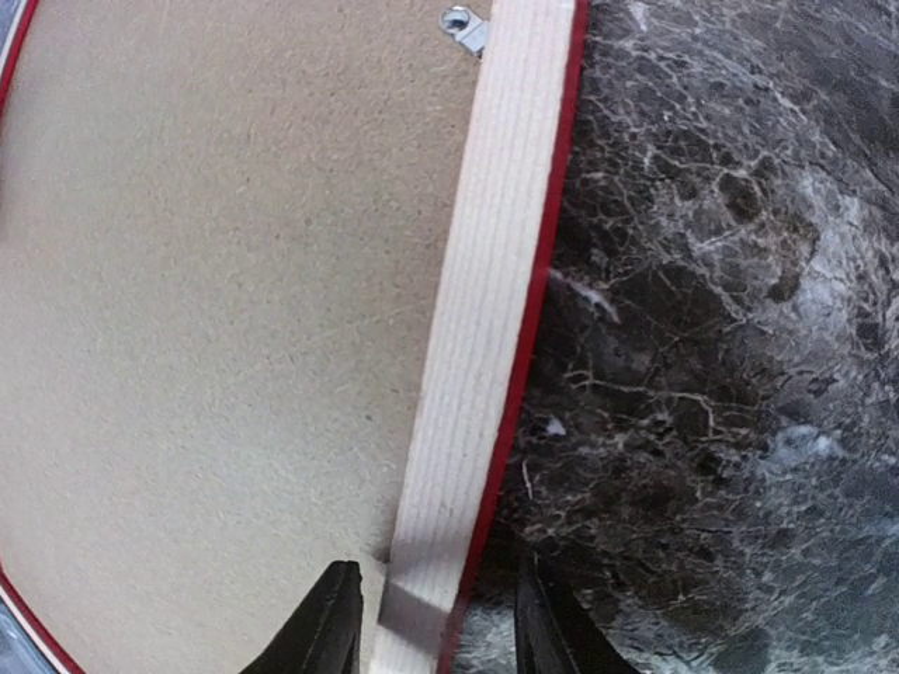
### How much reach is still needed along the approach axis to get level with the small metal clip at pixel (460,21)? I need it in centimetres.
5.1

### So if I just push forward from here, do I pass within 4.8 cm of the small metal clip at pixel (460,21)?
no

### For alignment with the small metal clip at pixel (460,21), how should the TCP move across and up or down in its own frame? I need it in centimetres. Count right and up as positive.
(0.5, 11.1)

